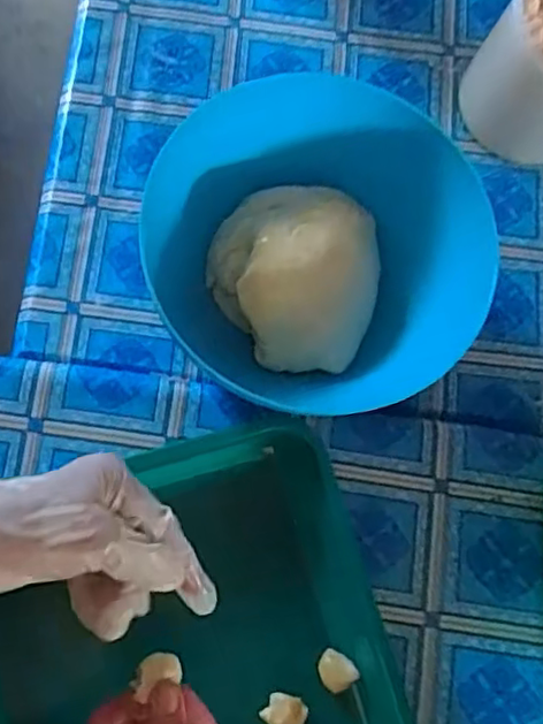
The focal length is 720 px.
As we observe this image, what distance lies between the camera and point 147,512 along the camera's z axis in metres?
0.37

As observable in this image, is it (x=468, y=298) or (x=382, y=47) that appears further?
(x=382, y=47)

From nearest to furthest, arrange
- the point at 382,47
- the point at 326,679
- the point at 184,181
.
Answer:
the point at 326,679 → the point at 184,181 → the point at 382,47

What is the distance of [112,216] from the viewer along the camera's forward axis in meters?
0.59

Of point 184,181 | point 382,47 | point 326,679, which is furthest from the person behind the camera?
point 382,47

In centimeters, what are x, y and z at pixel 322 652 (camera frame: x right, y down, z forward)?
(3.3, 19.9, 49.9)

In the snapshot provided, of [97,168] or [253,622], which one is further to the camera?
[97,168]

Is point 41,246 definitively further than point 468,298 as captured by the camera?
Yes

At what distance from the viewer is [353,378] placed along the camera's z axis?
0.56 metres

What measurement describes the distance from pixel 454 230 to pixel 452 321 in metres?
0.07

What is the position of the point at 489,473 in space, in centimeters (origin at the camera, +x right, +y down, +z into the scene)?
(15.7, 8.2, 55.5)

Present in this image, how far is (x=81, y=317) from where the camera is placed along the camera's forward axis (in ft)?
1.85

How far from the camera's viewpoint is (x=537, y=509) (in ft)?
1.81

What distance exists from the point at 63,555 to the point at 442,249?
14.08 inches

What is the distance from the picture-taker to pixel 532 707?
523mm

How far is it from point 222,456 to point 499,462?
0.21 meters

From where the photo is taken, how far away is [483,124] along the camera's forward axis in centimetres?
64.0

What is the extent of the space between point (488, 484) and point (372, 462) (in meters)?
0.09

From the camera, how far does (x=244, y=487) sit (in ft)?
1.73

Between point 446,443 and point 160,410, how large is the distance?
0.21 m

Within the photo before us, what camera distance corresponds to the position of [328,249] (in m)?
0.54

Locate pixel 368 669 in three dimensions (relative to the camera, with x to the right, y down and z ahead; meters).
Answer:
(0.064, 0.210, 0.501)

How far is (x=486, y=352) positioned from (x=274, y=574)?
0.834 feet
